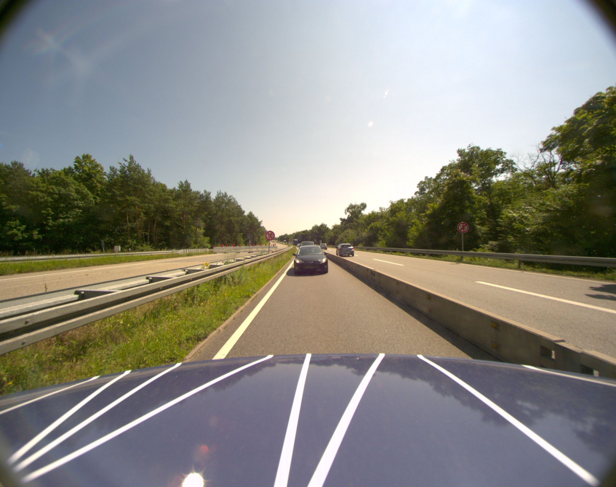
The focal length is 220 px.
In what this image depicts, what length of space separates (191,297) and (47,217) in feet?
137

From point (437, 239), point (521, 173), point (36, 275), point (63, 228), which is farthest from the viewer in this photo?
point (63, 228)

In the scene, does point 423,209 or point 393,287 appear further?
point 423,209

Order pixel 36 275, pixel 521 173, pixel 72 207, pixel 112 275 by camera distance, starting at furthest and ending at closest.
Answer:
pixel 72 207, pixel 521 173, pixel 36 275, pixel 112 275

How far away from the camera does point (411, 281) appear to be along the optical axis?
8.86 metres

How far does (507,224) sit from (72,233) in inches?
2292

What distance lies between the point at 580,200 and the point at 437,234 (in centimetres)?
1553

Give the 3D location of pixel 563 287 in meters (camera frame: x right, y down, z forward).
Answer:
(8.41, 1.38, 7.16)

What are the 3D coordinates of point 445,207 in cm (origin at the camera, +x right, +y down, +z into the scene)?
(1602, -444, 2535)

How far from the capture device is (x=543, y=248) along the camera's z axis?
12802 mm

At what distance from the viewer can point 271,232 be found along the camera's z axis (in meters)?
16.3

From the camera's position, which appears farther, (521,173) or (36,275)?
(521,173)

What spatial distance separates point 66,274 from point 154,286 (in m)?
11.5

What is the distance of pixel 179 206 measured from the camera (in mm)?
45750

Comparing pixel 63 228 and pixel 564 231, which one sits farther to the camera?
pixel 63 228

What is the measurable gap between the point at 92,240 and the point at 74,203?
5.90m

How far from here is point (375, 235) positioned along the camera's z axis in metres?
45.2

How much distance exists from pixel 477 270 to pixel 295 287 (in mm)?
9812

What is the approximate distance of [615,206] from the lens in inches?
409

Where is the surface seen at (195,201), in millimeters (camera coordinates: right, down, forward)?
(-23986, -9326, 45821)

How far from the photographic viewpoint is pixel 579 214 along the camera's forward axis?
10.5 meters

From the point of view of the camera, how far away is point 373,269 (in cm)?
1339

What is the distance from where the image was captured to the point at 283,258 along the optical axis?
20404 mm
